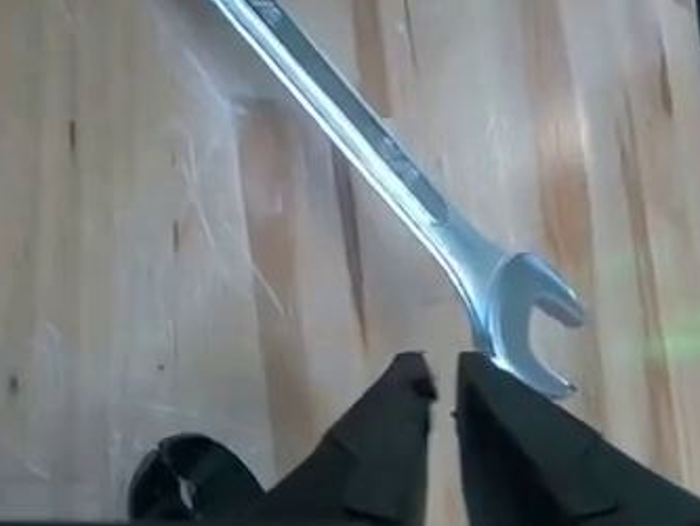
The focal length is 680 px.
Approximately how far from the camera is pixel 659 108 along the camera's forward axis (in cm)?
26.1

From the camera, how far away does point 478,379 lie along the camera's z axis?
0.092m

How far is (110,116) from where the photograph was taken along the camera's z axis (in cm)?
10.1

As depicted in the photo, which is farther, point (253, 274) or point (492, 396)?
point (253, 274)

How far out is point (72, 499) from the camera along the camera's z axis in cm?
9.2

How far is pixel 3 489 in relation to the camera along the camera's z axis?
8.6 cm

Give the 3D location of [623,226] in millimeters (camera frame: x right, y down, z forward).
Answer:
(92, -12, 225)

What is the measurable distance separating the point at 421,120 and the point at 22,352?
0.317 feet

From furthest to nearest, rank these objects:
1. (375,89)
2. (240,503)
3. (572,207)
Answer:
(572,207), (375,89), (240,503)

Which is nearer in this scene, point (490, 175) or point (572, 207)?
point (490, 175)

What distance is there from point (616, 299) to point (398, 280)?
0.349 feet

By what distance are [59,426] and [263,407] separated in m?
0.033

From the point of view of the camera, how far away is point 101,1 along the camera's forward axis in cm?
10.2

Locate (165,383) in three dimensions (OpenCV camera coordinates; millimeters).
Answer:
(-27, 18, 102)

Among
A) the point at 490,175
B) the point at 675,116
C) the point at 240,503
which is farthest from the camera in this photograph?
the point at 675,116

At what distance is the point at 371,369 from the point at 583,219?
10.4cm

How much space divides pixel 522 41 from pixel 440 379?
0.335 feet

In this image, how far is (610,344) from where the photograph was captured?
0.209 metres

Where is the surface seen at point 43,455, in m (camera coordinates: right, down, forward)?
(-0.040, 0.025, 0.090)

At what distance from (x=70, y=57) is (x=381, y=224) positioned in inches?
2.58

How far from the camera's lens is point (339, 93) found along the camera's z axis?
0.404 ft

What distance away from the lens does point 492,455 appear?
0.261 feet

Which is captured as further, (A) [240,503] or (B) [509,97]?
(B) [509,97]
